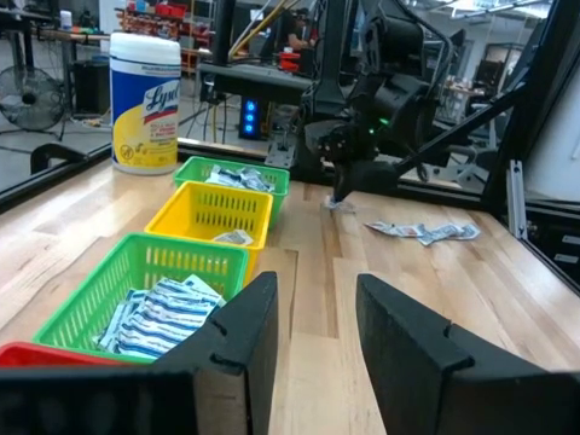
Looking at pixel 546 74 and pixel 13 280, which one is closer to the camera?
pixel 13 280

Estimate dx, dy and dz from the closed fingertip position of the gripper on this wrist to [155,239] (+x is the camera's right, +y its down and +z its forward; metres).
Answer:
(-0.128, 0.000, 0.234)

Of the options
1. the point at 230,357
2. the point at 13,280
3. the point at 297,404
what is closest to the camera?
the point at 230,357

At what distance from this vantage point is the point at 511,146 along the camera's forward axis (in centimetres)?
71.0

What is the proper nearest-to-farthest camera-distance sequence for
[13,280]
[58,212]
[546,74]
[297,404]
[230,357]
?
[230,357] < [297,404] < [13,280] < [58,212] < [546,74]

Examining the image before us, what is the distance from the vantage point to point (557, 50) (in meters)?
0.637

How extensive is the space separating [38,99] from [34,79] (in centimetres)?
15.9

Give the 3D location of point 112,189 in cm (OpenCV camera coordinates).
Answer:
(-26.1, -4.2, 57.2)

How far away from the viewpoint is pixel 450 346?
6.6cm

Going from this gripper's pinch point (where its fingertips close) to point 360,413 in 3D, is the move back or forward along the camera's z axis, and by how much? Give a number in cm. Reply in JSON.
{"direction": "forward", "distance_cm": 18.5}

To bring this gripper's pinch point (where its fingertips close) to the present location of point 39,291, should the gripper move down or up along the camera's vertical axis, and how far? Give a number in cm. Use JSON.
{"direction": "down", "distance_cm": 4.9}

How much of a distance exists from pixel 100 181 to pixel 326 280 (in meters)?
0.379

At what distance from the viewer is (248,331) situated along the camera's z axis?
70mm

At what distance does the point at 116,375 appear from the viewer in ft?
0.115

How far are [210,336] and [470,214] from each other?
2.387 ft

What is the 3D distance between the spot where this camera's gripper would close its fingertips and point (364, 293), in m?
0.017

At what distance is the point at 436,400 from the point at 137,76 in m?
0.623

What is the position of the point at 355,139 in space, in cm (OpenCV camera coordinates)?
(8.4, -10.0, 50.4)

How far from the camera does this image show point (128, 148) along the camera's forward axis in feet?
2.058

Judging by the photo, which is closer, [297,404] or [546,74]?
[297,404]

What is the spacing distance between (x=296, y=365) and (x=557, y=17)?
67.5cm

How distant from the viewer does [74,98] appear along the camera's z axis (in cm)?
324.7

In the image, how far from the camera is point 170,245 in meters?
0.348

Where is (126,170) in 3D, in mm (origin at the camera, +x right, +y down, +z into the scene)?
(-272, -77, 645)

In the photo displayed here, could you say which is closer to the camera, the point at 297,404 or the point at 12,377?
the point at 12,377

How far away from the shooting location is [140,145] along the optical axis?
62.6 cm

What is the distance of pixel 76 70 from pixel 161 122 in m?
3.137
